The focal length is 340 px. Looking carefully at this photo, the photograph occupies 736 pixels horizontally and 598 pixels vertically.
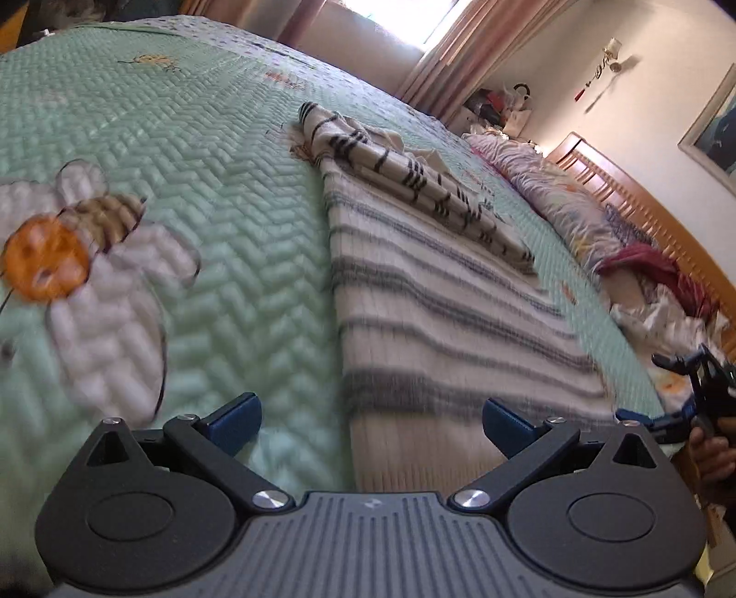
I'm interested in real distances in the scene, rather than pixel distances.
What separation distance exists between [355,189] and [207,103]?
0.243 meters

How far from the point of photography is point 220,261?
18.9 centimetres

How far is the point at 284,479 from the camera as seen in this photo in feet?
0.421

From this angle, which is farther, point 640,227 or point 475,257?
point 640,227

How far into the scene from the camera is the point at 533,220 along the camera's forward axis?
1.006 m

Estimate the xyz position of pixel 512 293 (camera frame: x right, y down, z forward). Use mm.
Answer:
(160, -27, 375)

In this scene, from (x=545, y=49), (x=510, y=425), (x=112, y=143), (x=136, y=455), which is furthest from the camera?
(x=545, y=49)

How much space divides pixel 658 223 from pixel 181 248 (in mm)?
1813

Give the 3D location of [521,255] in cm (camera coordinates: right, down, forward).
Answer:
(21.8, -9.0, 46.8)

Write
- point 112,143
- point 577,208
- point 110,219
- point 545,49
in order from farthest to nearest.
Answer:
point 545,49 > point 577,208 > point 112,143 > point 110,219

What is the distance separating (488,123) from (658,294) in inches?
74.31

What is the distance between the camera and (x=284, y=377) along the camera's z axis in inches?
6.39

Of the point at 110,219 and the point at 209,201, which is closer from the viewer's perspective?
the point at 110,219

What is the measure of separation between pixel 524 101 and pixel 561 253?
202.1 centimetres

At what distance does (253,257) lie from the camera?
0.681 ft

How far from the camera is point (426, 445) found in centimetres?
16.5

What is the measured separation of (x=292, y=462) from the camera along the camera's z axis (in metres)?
0.136

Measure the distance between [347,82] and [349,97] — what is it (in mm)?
369

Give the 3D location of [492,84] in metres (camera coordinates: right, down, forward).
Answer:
(0.933, -1.814, 2.123)

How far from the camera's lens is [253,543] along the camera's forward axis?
46 millimetres

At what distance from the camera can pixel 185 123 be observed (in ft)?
0.902

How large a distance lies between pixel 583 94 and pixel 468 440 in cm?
260.9
